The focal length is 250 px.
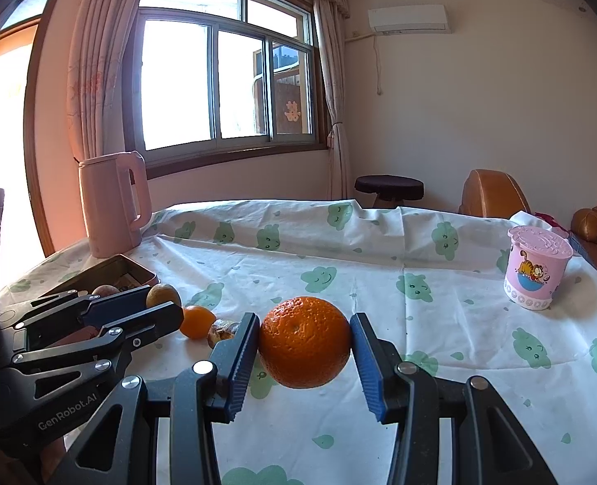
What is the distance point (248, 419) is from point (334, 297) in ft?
0.561

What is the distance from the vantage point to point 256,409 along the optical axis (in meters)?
0.156

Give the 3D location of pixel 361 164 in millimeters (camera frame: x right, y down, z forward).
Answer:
(647, -802, 2452)

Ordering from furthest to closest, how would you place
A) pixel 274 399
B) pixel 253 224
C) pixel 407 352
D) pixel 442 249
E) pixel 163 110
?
1. pixel 163 110
2. pixel 253 224
3. pixel 442 249
4. pixel 407 352
5. pixel 274 399

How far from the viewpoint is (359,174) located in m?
2.498

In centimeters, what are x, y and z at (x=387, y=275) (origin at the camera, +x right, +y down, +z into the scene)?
(11.8, 4.4, 31.9)

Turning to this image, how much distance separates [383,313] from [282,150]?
5.925 ft

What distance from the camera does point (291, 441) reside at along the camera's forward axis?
0.423ft

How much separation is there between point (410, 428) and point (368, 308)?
0.220 m

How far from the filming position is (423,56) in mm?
1673

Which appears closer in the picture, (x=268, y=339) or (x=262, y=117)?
(x=268, y=339)

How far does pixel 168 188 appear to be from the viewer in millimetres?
1218

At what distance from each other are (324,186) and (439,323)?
2.250 metres

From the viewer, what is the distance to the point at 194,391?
6.2 centimetres

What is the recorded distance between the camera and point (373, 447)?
0.118 meters

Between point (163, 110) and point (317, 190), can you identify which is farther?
point (317, 190)

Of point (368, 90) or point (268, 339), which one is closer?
point (268, 339)

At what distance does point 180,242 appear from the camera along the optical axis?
45.1 cm

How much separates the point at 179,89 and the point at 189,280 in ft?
4.597

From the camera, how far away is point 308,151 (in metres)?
2.100

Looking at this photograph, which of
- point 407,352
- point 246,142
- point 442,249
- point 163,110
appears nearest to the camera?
point 407,352

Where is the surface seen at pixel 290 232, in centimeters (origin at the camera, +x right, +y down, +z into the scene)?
(-1.4, -1.7, 41.3)

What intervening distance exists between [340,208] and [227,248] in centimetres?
20.4
